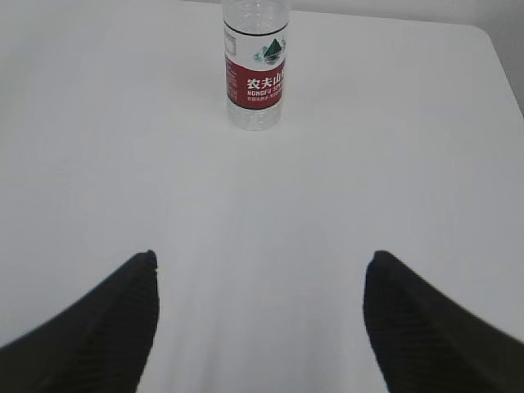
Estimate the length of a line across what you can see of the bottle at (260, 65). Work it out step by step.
True size ≈ 5.8 cm
Edges: (226, 65), (284, 65)
Size in pixels = 284 − 226 = 58 px
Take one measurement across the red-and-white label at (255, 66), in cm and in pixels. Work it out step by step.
True size ≈ 5.7 cm
Edges: (227, 66), (283, 66)
Size in pixels = 283 − 227 = 56 px
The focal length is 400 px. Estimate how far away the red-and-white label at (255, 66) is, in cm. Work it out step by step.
Distance = focal length × true size / size in pixels = 400 × 5.7 / 56 = 40.7 cm
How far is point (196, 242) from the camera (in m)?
0.37
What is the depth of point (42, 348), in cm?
7.3
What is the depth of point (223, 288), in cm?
34.5
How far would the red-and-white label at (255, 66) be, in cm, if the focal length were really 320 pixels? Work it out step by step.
Distance = focal length × true size / size in pixels = 320 × 5.7 / 56 = 32.6 cm
